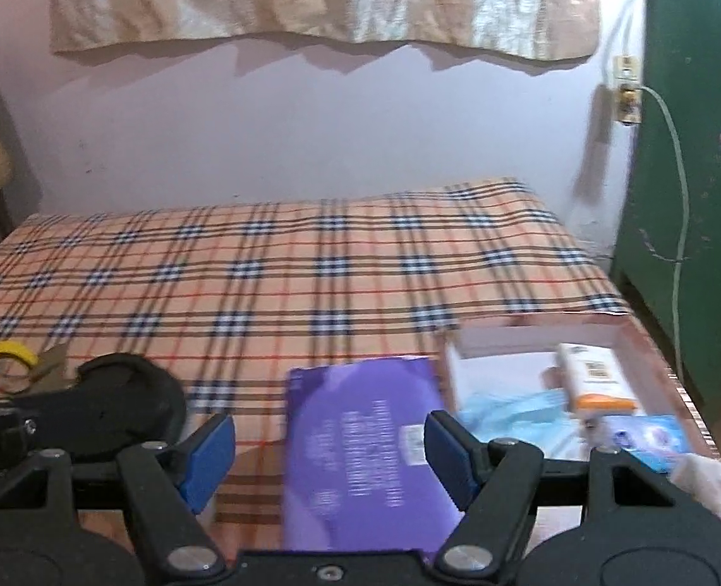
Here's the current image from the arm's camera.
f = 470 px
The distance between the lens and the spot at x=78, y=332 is 44 cm.
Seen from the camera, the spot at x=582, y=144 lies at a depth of 105 cm.
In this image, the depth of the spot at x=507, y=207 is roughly 64 cm.
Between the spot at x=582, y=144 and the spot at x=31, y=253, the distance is 119 cm.
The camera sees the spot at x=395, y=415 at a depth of 26 cm.
